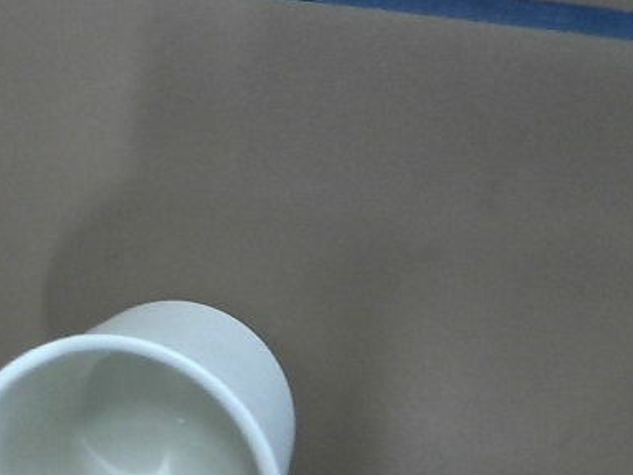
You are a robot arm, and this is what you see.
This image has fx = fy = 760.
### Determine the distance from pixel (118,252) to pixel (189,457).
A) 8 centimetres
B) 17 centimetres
A

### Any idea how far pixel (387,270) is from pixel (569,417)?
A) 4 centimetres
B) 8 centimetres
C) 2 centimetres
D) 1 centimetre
B

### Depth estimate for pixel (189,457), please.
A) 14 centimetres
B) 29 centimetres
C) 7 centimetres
B

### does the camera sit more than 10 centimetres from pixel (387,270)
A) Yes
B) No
A

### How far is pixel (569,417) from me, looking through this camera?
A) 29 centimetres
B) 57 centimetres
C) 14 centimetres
A

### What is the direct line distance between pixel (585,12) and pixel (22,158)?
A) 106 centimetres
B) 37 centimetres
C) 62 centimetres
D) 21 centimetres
D

